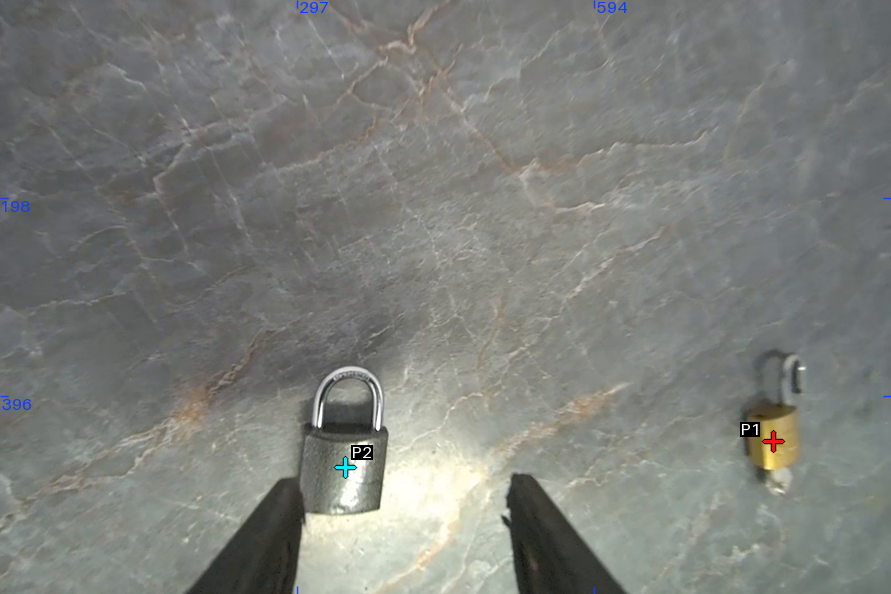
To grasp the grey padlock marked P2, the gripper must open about 3 cm.
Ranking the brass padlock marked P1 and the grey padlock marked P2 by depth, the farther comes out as the brass padlock.
